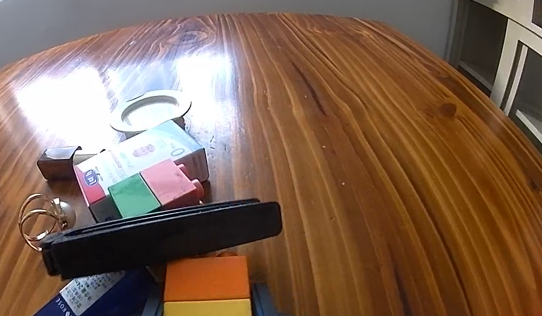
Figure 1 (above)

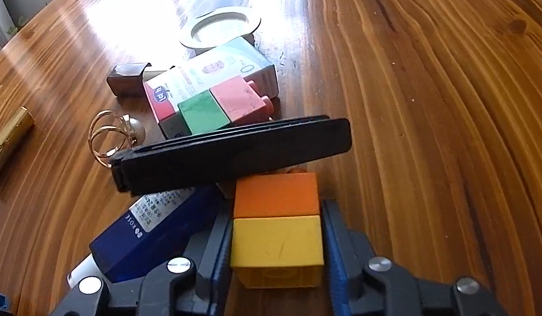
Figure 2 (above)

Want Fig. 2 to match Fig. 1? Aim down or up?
Up.
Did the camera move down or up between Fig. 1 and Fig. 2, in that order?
Down.
